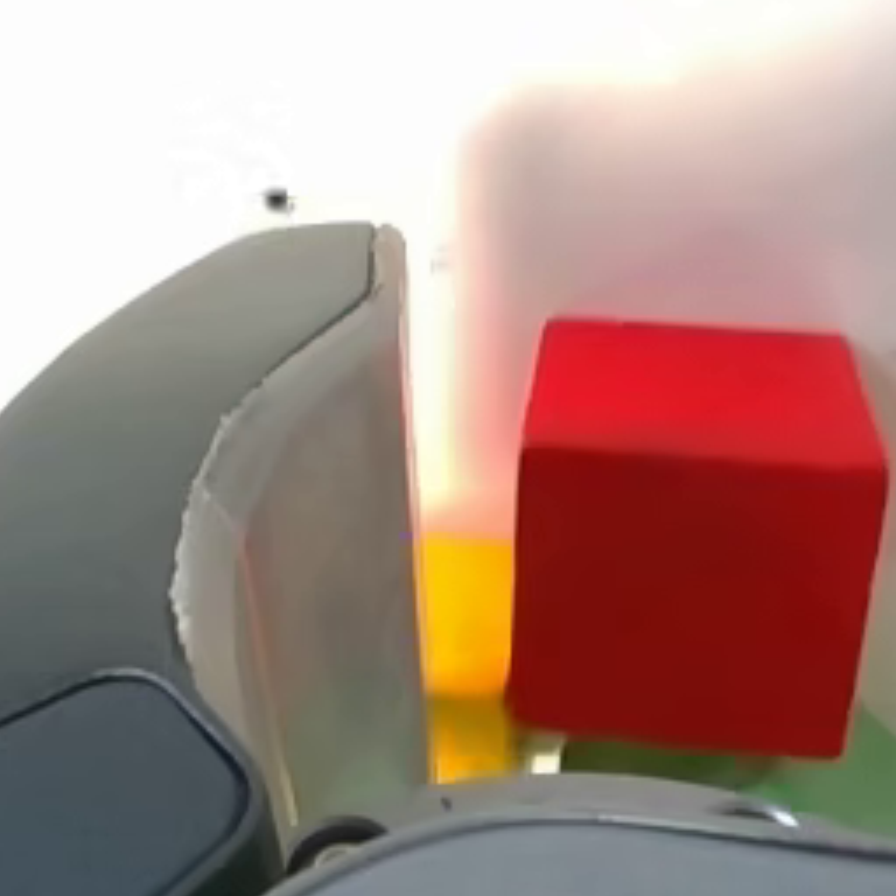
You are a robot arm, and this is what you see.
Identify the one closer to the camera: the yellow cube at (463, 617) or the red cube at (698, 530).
The red cube.
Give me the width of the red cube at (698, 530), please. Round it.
4 centimetres.
